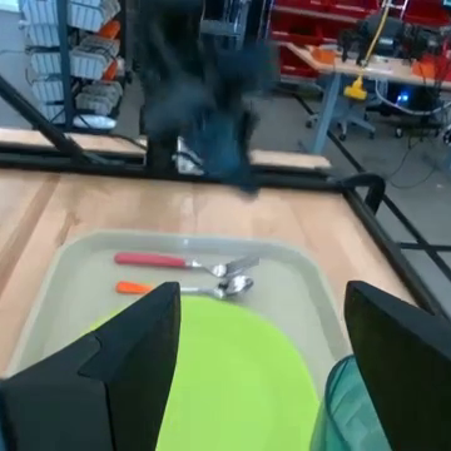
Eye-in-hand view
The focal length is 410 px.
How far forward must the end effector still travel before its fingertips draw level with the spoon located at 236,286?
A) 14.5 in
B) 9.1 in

A) 14.5 in

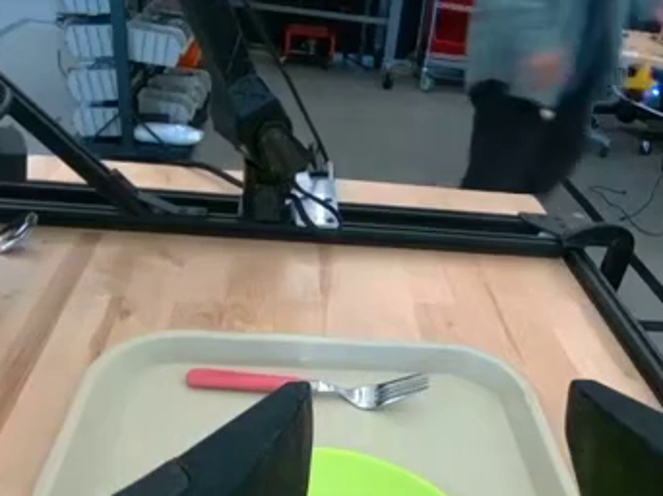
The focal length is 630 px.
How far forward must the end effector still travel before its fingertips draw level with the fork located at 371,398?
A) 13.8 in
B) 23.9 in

A) 13.8 in

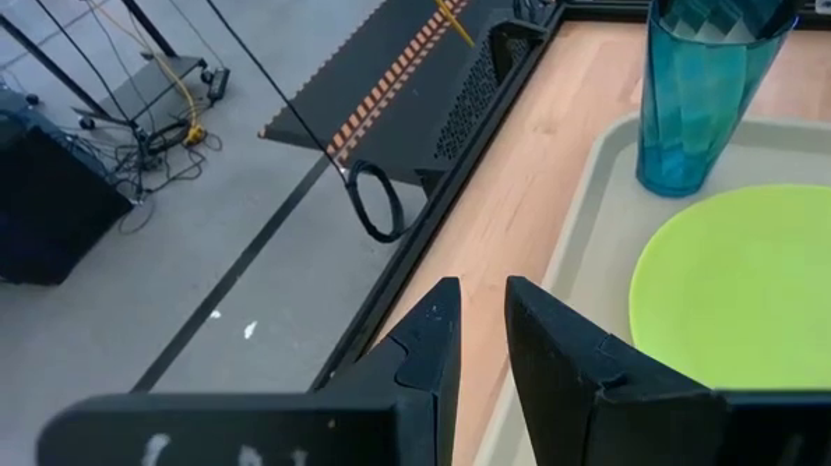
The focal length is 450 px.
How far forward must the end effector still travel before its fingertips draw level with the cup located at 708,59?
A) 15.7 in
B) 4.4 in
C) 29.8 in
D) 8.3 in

D) 8.3 in

